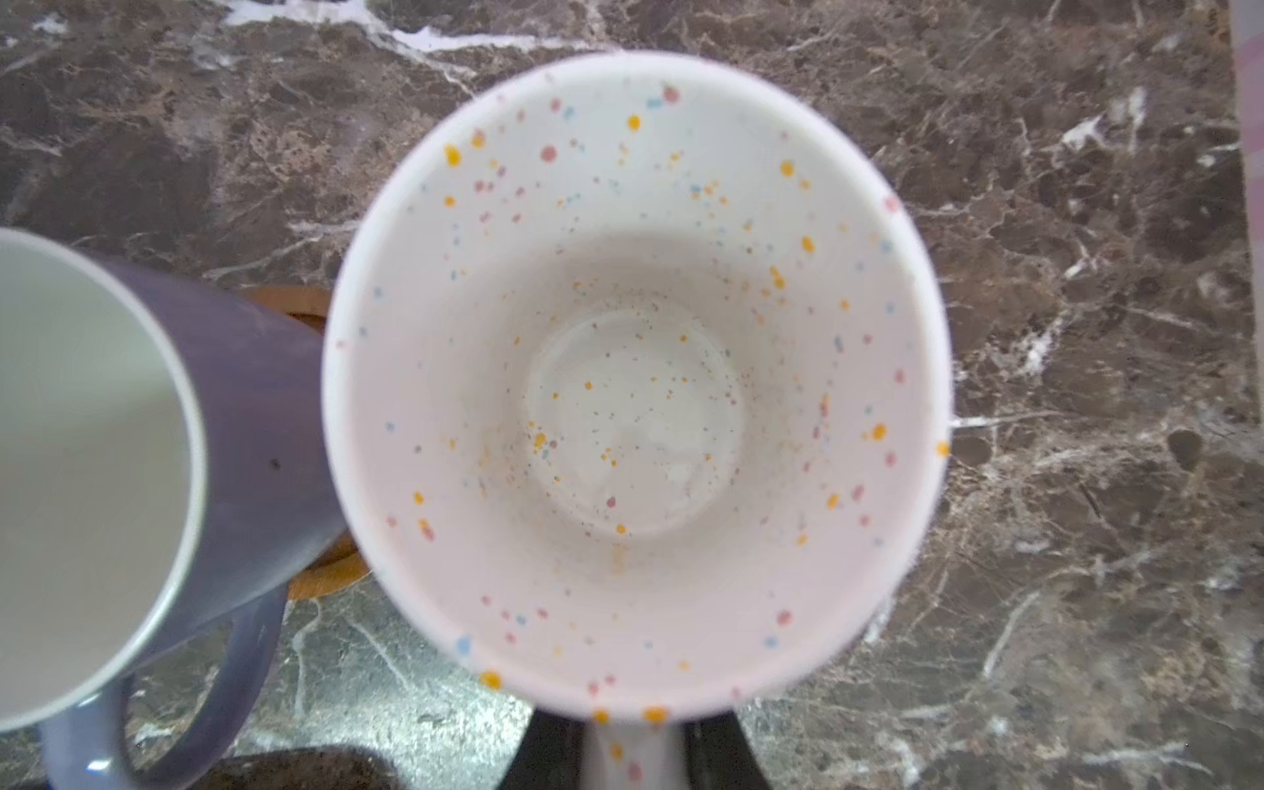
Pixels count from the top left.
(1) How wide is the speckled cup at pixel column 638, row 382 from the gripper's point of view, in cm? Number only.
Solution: 8.9
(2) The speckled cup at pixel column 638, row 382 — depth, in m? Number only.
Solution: 0.139
